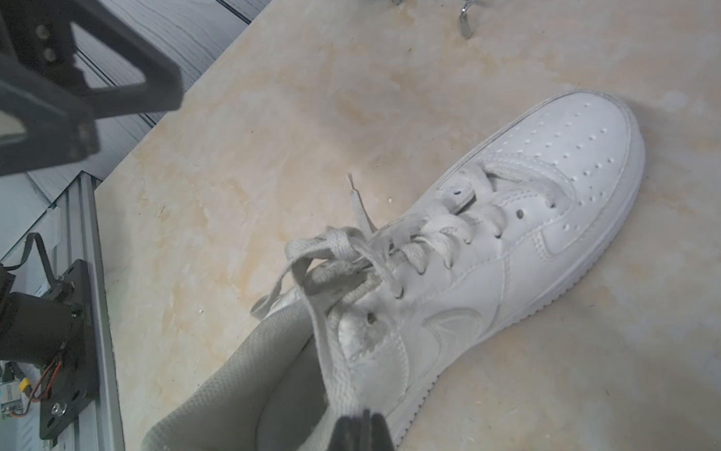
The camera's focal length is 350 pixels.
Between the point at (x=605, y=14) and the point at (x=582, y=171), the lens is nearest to the point at (x=582, y=171).
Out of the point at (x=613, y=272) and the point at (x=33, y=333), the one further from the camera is the point at (x=33, y=333).
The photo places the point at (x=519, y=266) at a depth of 0.154 metres.
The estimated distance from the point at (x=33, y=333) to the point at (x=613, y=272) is 0.494 metres.
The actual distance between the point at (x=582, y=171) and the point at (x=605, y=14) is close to 0.172 metres.
